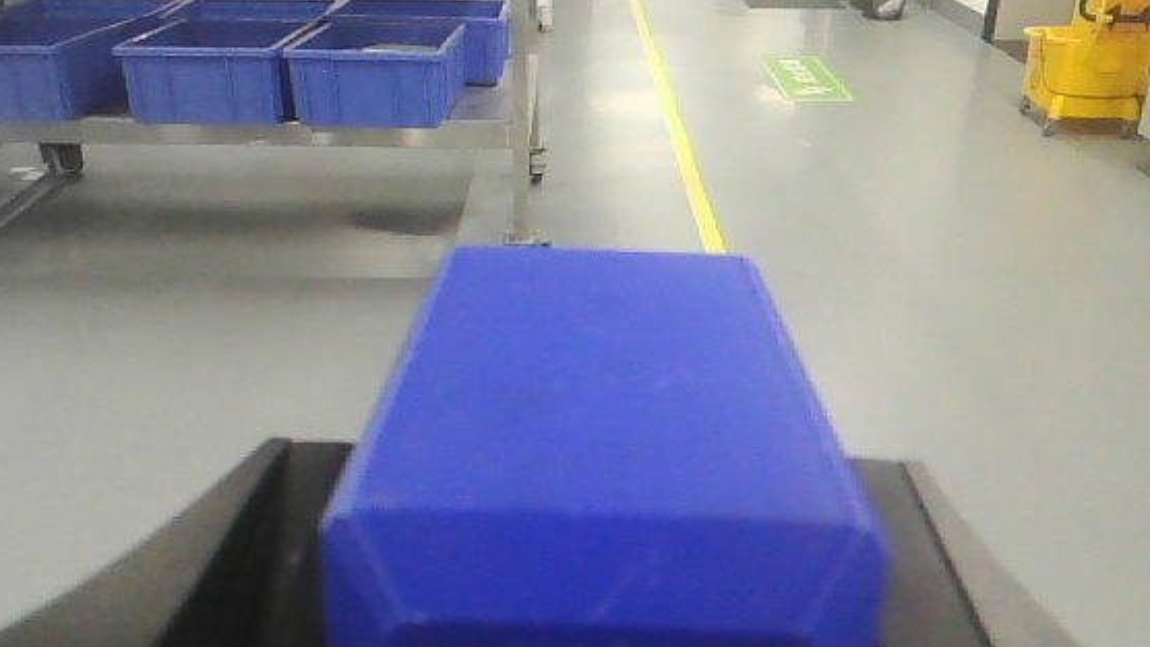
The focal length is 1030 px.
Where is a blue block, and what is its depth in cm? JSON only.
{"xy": [602, 546], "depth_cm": 7.5}
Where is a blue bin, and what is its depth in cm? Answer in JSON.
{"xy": [365, 75], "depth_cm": 221.9}
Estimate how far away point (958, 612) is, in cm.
8.5
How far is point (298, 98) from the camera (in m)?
2.243
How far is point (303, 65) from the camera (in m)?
2.212
